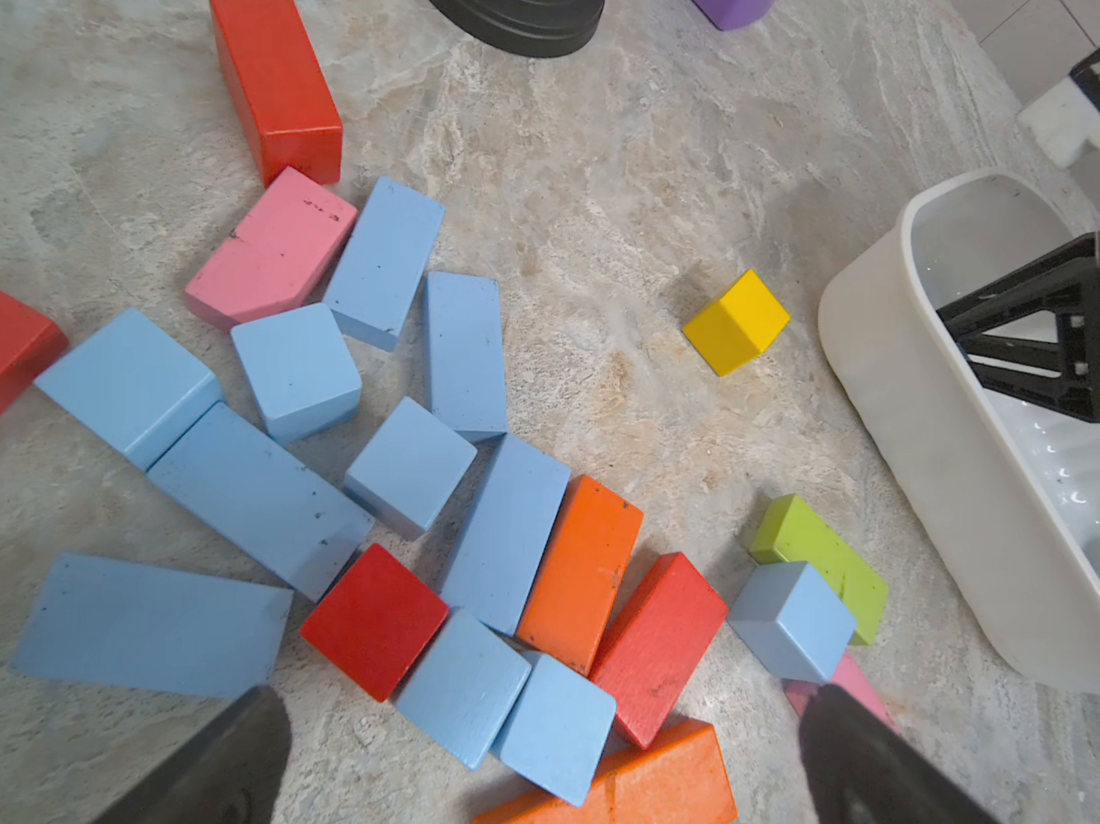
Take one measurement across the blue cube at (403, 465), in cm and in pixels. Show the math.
Physical size ≈ 2.8 cm
Edges: (370, 440), (447, 499)
Apparent size = sqrt((447 - 370)^2 + (499 - 440)^2) = 97 px
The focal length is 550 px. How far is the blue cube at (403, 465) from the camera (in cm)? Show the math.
Depth = focal length * physical size / apparent size = 550 * 2.8 / 97 = 15.9 cm
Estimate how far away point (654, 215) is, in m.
0.278
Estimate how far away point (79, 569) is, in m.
0.142
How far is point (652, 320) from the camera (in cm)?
25.6
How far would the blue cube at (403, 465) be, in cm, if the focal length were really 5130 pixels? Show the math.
Depth = focal length * physical size / apparent size = 5130 * 2.8 / 97 = 148.1 cm
